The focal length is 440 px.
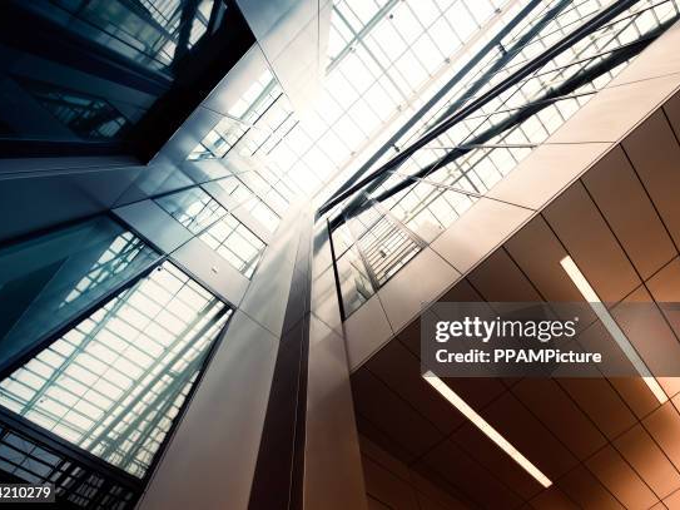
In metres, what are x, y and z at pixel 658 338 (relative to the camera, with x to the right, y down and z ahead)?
(5.13, 1.35, 6.90)

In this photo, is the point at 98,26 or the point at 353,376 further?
the point at 353,376

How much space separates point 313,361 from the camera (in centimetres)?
530

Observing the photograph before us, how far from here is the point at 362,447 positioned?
748cm

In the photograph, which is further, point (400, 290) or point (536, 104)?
point (536, 104)

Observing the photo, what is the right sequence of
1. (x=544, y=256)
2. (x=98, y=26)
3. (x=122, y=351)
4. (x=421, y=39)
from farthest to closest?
(x=421, y=39) > (x=544, y=256) > (x=122, y=351) > (x=98, y=26)

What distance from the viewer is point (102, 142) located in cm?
524

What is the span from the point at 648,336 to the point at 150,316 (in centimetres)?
752

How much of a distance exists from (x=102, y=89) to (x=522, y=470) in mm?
8928

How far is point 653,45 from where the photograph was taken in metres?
6.67

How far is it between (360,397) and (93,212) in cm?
483

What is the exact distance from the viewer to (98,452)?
12.3ft

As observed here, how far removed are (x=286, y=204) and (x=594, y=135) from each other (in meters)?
15.7

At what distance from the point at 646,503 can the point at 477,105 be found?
1151cm

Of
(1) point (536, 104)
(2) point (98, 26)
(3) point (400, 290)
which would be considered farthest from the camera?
(1) point (536, 104)

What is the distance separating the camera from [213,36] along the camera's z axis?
5.76 metres

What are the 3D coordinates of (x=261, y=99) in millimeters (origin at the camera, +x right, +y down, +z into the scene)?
(-1619, -3199, 9049)

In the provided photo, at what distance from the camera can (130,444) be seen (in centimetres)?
399

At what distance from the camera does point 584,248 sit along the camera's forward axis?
238 inches

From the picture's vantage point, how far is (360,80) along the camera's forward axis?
87.8 feet

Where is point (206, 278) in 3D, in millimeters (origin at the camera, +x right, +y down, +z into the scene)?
(-2661, 474, 8773)

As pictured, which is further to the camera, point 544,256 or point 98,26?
point 544,256

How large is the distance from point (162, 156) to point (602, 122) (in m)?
6.23
